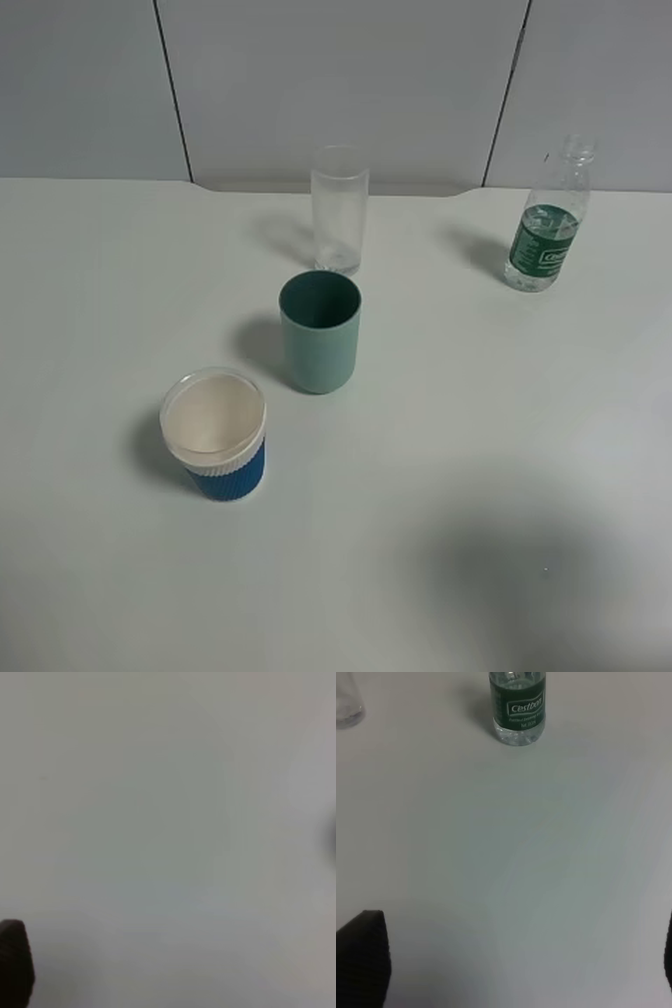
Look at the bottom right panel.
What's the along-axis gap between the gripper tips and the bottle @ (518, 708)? approximately 36.6 cm
